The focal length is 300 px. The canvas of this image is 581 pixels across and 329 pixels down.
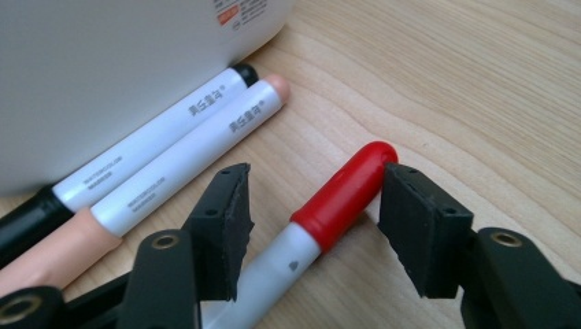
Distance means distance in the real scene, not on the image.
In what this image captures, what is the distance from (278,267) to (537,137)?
0.125 meters

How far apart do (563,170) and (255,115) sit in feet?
0.421

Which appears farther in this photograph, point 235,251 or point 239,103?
point 239,103

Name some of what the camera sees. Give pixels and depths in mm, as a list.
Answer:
- red marker [343,192]: 99 mm

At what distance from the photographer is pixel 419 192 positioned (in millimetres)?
73

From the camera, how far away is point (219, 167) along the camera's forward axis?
0.123m

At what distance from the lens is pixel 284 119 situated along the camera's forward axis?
134mm

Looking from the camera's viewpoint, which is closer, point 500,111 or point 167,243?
point 167,243

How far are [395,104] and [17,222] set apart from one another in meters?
0.152

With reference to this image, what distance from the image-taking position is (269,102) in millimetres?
122

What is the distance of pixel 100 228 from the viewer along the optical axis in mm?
97

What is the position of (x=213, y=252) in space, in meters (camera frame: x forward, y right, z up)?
(0.066, -0.017, -0.020)

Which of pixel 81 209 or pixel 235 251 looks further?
pixel 81 209

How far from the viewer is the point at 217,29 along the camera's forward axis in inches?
4.36

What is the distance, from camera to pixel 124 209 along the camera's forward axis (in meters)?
0.100

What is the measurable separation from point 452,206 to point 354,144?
65 millimetres

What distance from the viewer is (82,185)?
0.340ft

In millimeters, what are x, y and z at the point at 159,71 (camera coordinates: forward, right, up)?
(105, -46, 33)
